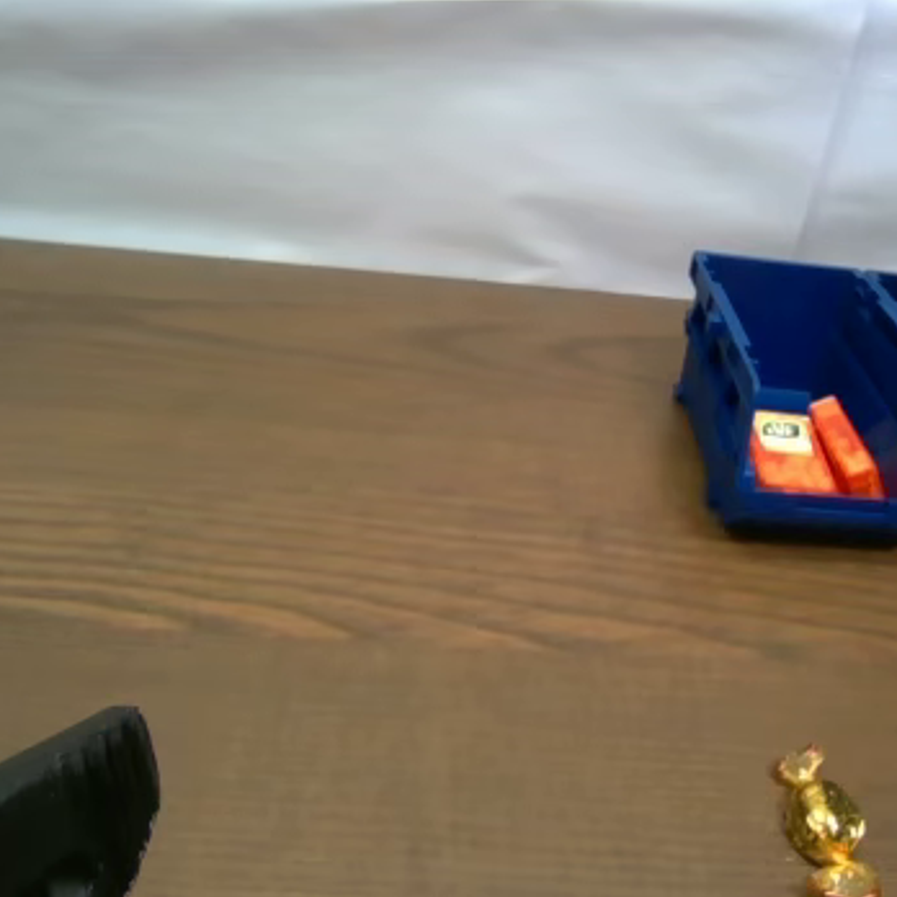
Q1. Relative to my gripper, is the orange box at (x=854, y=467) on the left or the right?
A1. Right

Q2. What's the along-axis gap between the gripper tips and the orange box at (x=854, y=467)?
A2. 0.294 m

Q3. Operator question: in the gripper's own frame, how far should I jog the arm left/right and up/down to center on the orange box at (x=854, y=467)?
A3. Right: 0.142 m and down: 0.110 m

